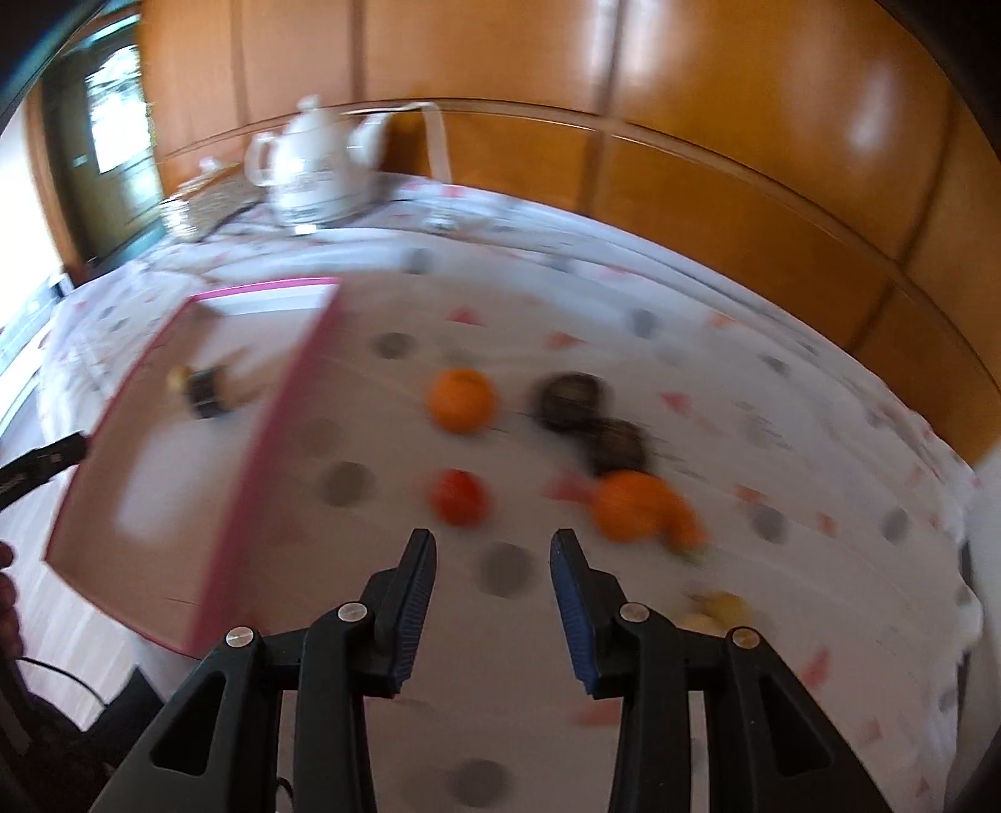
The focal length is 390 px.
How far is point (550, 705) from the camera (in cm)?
14.9
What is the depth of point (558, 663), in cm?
16.3
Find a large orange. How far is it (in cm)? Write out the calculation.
Position in the image: (460, 399)
Endpoints: (429, 392), (494, 409)
Apparent span = sqrt((494 - 429)^2 + (409 - 392)^2) = 67 px
True span ≈ 4.1 cm
Distance from the camera = focal length * true span / apparent span = 390 * 4.1 / 67 = 23.9 cm
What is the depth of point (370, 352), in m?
0.275
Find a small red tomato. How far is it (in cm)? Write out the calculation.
Position in the image: (460, 498)
Endpoints: (431, 492), (489, 504)
Apparent span = sqrt((489 - 431)^2 + (504 - 492)^2) = 59 px
True span ≈ 3.0 cm
Distance from the camera = focal length * true span / apparent span = 390 * 3.0 / 59 = 19.8 cm
